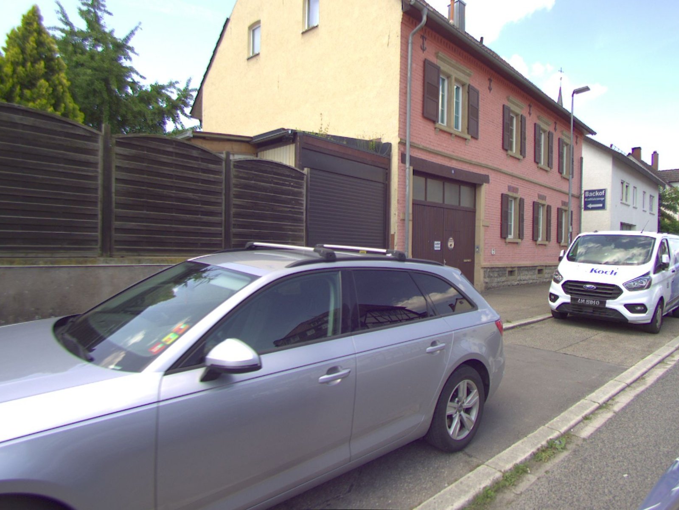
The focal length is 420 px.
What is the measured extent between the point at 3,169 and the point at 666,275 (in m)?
10.9

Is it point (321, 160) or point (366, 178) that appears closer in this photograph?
point (321, 160)

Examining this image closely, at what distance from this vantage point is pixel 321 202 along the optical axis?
918 cm

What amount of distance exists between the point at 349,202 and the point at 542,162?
1115 centimetres

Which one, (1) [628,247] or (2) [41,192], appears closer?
(2) [41,192]

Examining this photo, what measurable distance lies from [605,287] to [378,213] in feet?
16.9

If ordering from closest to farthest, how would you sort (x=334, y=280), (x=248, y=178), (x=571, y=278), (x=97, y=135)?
(x=334, y=280) < (x=97, y=135) < (x=248, y=178) < (x=571, y=278)

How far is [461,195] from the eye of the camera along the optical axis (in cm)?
1345

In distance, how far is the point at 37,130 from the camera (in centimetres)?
535

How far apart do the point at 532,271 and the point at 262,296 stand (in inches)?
621

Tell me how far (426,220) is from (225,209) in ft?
21.4

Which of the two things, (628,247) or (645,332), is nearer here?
(645,332)

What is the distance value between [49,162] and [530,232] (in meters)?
16.0

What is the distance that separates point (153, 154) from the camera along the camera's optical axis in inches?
249

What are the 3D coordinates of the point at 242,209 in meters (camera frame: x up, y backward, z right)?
(0.78, -7.52, -1.71)

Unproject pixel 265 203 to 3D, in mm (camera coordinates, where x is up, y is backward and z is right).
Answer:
(922, -7824, -1369)

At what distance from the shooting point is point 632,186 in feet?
90.8

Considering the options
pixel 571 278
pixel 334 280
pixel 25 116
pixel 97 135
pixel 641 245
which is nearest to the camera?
pixel 334 280

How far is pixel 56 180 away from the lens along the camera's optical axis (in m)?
5.53

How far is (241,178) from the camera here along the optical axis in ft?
24.5

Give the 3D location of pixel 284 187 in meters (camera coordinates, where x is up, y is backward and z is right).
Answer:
(1.25, -8.09, -1.05)

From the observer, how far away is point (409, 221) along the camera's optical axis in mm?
10887

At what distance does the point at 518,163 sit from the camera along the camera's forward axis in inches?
620
